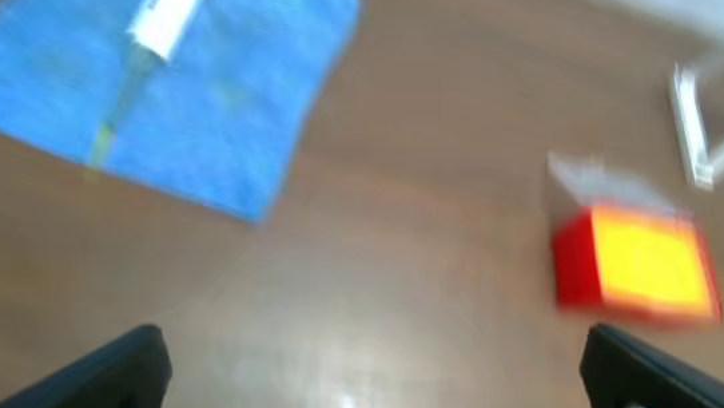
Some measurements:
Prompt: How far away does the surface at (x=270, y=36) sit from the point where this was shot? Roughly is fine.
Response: 45 centimetres.

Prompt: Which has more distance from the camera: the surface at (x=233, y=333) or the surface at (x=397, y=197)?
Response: The surface at (x=397, y=197).

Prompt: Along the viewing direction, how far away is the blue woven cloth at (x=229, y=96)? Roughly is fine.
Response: 41 centimetres.

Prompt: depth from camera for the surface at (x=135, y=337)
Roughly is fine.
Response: 9 centimetres.

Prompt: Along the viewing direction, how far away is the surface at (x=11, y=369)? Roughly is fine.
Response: 28 centimetres.

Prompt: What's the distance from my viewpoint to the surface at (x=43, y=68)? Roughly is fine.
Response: 37 centimetres.

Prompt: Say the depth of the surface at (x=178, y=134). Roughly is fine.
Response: 38 centimetres.

